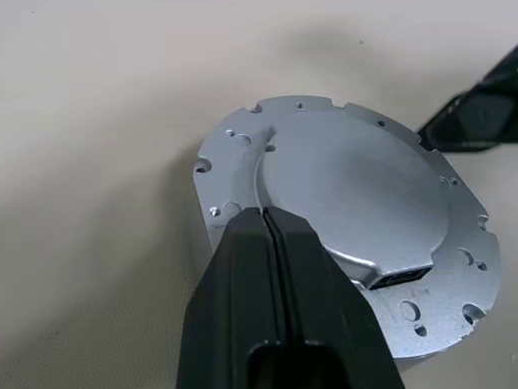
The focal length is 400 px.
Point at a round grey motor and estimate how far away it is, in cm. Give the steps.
Pixel: (386, 204)
Edges: (199, 152), (498, 285)
Size in pixels = √((498 − 199)² + (285 − 152)²) = 327 px
Actual size ≈ 9.3 cm
Distance = focal length × actual size ÷ size in pixels = 400 × 9.3 ÷ 327 = 11.4 cm
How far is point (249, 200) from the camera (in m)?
0.113
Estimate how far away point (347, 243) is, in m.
0.102
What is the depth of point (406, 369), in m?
0.121
